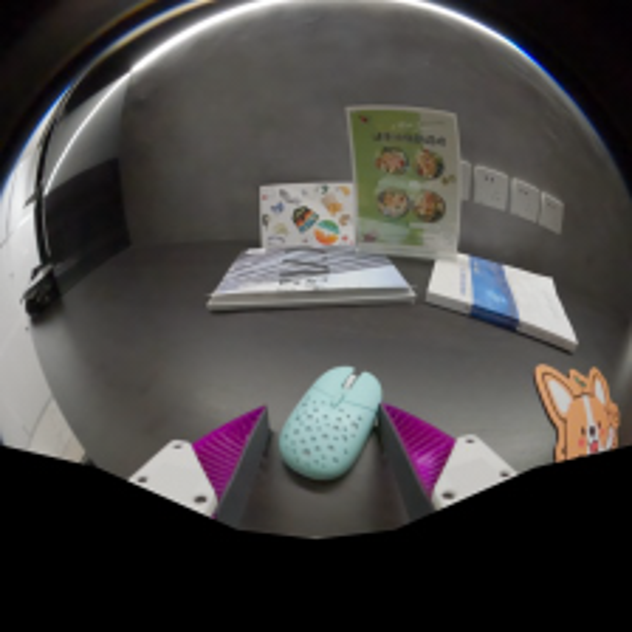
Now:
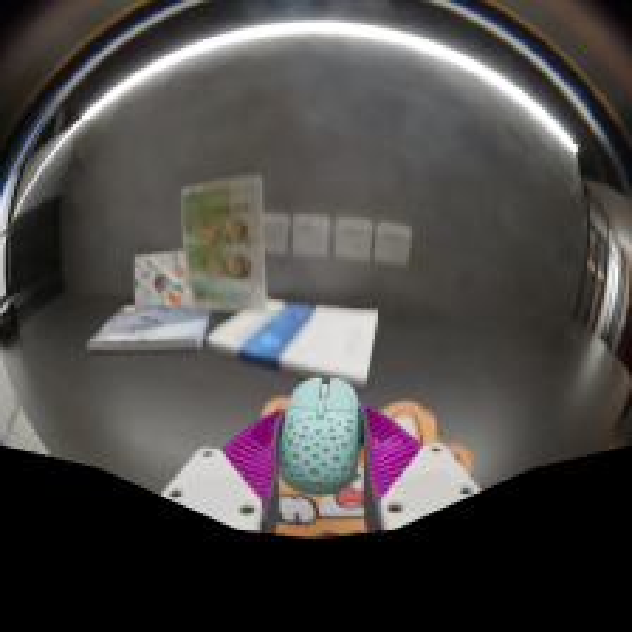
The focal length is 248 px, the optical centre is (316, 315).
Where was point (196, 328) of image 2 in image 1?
[392, 276]
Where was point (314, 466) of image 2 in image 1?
moved
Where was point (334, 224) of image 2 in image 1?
[510, 180]
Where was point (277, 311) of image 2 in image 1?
[470, 264]
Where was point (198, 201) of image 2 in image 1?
[375, 123]
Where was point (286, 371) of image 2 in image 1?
[524, 332]
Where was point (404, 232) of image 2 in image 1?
[559, 202]
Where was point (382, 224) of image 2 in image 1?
[544, 192]
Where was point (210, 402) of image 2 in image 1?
[481, 377]
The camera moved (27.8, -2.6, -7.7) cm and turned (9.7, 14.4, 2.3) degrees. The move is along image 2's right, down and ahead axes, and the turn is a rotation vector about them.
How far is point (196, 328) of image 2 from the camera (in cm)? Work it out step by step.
In image 1: (392, 276)
Lens distortion: too large to triangulate
Depth ≈ 48.9 cm
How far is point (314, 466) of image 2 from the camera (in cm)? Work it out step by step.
In image 1: it moved, so can't triangulate
Depth ≈ 10.4 cm
